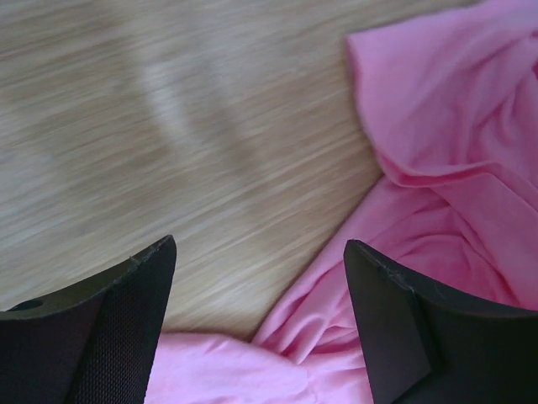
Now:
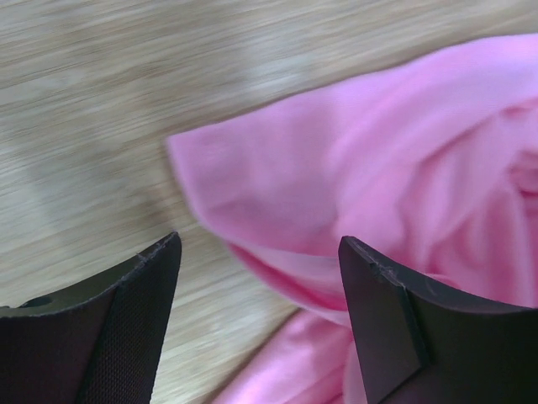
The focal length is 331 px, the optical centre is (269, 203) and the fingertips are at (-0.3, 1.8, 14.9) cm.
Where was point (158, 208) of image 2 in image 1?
[313, 80]
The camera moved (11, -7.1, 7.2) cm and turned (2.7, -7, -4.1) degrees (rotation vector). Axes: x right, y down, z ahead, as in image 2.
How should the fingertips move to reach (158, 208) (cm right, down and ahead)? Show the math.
In image 1: (313, 80)
Lens distortion: small
Without the rotation = (313, 80) rotated by (-2.7, 7, 4.1) degrees = (362, 99)
Disparity in x = 362 - 158 = 204 px
Pixels from centre = 362 - 269 = 93 px
Depth = (focal length × move right - pixels from centre × move ahead) / disparity = (331 × 11 - 93 × 7.2) / 204 = (3641 - 669.6) / 204 = 2971.4 / 204 = 14.6 cm
Right of the camera = (x - centre x) × depth / focal length = (158 - 269) × 14.6 / 331 = -4.9 cm
Down from the camera = (y - centre y) × depth / focal length = (208 - 203) × 14.6 / 331 = 0.2 cm
Offset = (right, down, depth) - fingertips = (-4.9, 0.2, 14.6) - (-0.3, 1.8, 14.9) = (-4.6, -1.6, -0.3) cm
Between the fingers? maybe
